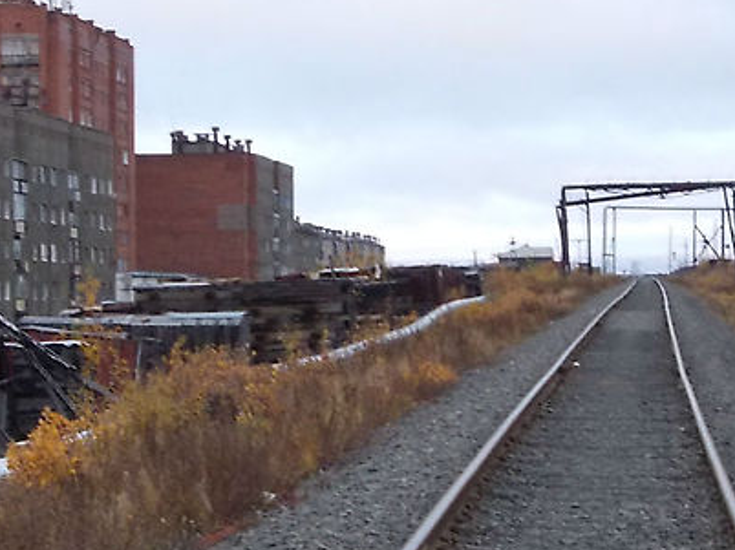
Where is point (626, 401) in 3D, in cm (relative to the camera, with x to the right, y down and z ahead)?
(301, 147, 1792)

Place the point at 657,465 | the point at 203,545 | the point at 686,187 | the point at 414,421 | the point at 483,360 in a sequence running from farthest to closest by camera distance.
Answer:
the point at 686,187
the point at 483,360
the point at 414,421
the point at 657,465
the point at 203,545

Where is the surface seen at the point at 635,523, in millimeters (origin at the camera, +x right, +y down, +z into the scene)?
(1709, 1587, 9763)

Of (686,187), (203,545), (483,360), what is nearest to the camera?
(203,545)

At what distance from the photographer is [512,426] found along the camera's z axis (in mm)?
14261

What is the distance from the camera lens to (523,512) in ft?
33.6

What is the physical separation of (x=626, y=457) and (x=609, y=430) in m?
2.02

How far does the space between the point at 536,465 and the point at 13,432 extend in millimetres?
11044

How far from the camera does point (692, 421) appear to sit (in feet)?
51.5

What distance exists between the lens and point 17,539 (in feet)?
26.6

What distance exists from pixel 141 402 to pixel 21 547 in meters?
5.19

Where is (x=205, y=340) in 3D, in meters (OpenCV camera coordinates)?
(-2.37, 0.97, 22.42)

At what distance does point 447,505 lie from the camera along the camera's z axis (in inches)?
380

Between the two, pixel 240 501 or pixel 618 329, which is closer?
pixel 240 501

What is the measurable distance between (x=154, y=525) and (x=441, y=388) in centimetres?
1057

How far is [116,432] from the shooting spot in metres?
12.4

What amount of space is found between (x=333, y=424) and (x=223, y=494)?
12.0 feet

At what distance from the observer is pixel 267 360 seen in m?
25.9

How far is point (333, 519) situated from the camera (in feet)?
33.0

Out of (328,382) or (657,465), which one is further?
(328,382)

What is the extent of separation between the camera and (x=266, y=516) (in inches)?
413

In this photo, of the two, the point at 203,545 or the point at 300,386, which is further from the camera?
the point at 300,386

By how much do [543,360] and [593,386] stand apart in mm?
4188
